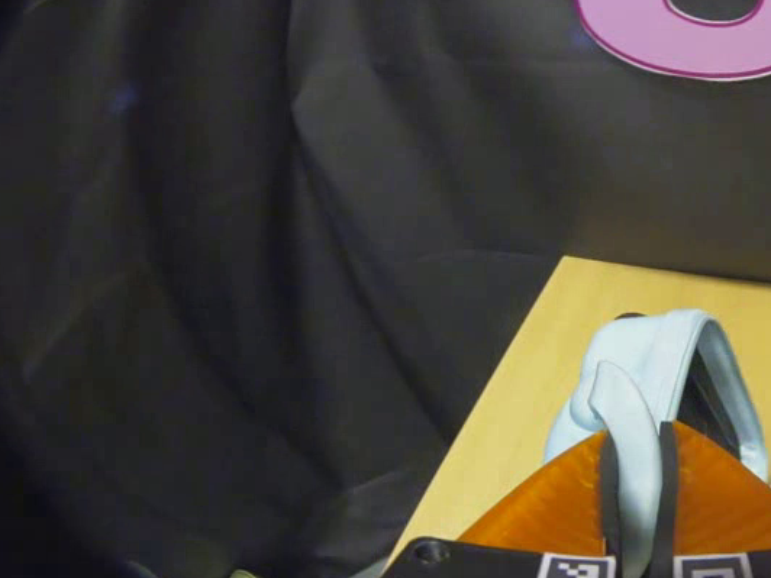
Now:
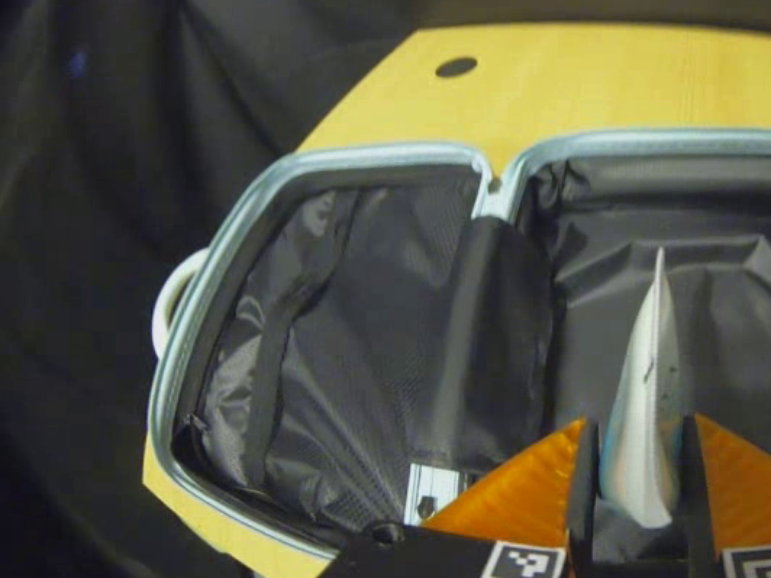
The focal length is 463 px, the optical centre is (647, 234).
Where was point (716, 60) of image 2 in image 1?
out of view
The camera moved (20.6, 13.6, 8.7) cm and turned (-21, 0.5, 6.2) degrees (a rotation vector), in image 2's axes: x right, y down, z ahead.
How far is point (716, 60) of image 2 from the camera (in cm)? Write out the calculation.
Same point in image 1: out of view, so can't triangulate
Estimated depth ≈ 51.9 cm
